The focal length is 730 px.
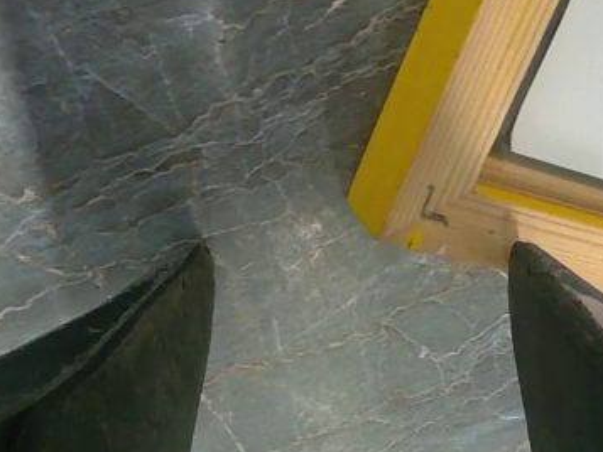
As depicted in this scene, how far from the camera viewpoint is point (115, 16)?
0.418 ft

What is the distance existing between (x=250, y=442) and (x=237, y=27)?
0.100 m

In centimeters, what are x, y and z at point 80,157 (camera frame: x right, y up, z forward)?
(-4.0, 1.3, 13.8)

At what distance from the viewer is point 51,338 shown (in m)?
0.101

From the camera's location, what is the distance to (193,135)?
0.141 m

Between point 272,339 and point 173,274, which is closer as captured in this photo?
point 173,274

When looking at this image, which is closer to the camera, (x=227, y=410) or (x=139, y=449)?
(x=139, y=449)

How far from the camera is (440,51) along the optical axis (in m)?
0.131

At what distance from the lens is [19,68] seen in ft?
0.420

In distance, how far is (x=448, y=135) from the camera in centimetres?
13.2

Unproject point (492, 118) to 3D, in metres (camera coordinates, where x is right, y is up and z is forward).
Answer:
(0.036, 0.020, 0.133)

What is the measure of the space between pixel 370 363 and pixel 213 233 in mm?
53

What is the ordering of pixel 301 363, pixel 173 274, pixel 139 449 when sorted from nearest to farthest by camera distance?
pixel 139 449
pixel 173 274
pixel 301 363

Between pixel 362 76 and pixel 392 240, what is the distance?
0.033 meters

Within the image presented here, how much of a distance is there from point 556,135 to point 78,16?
9.9 centimetres

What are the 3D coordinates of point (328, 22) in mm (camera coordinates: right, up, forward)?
(5, 39, 136)

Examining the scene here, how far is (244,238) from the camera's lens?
154mm

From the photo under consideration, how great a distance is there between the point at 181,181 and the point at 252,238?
2.0cm

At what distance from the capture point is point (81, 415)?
86 mm

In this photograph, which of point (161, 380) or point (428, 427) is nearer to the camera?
point (161, 380)

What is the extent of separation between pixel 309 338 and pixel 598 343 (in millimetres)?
86

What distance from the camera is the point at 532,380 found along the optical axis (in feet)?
0.427

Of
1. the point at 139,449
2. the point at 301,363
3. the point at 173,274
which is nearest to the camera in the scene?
the point at 139,449
